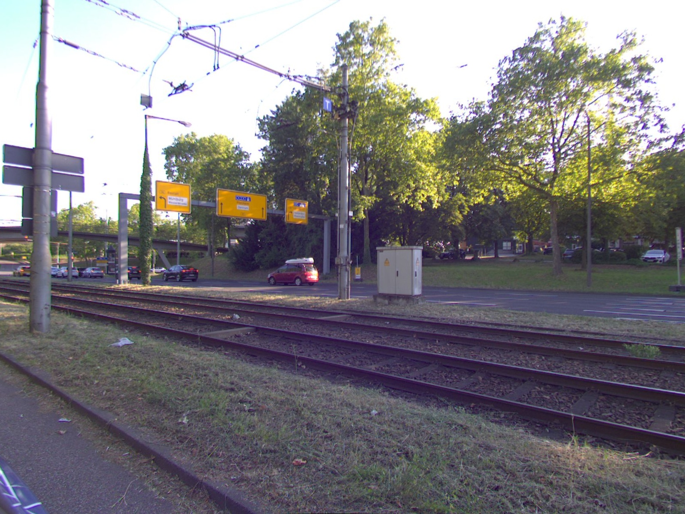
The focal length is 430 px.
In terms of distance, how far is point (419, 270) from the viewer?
1307 centimetres

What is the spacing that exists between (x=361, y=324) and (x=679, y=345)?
5.95 metres

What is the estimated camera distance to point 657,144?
24635 millimetres

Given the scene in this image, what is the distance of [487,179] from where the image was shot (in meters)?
31.9

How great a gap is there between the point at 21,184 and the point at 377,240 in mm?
36738

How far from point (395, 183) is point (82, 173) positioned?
3436 cm

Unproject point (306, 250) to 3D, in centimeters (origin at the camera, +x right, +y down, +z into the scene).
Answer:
(-353, -58, 4205)

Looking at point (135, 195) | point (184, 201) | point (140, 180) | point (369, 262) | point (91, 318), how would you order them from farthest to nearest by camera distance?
point (369, 262), point (184, 201), point (135, 195), point (140, 180), point (91, 318)

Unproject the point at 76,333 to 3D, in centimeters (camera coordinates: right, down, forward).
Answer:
(-500, 140, 796)

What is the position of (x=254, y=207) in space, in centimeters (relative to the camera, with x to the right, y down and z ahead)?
(-700, -386, 3401)

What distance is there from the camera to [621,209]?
30826 mm

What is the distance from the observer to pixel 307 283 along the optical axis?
103 feet

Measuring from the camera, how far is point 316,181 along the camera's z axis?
41.6m

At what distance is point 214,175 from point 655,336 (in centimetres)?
5250

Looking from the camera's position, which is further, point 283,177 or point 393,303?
point 283,177

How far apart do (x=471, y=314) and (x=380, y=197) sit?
36.4 meters

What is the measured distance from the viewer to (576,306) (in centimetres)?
1558

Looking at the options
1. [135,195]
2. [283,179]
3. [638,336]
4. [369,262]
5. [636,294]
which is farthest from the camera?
[283,179]

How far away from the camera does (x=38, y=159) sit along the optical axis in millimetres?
8132

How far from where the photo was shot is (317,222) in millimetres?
46076

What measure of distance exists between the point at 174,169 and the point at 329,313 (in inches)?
2389

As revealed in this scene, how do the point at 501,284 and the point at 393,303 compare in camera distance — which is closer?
the point at 393,303
